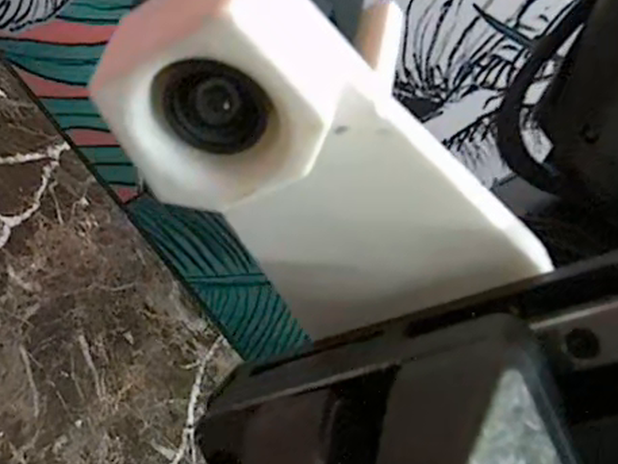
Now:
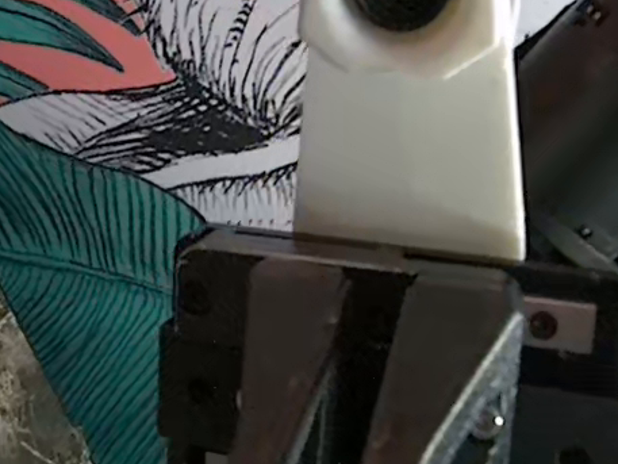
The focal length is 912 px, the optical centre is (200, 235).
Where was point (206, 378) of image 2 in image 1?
moved
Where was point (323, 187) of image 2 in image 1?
moved
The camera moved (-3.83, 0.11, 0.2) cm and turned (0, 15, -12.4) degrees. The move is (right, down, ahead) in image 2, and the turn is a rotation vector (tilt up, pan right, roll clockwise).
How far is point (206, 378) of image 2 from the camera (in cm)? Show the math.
Match in image 1: it moved, so can't triangulate
Depth ~ 20.5 cm
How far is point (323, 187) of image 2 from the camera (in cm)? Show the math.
Match in image 1: it moved, so can't triangulate
Depth ~ 20.0 cm
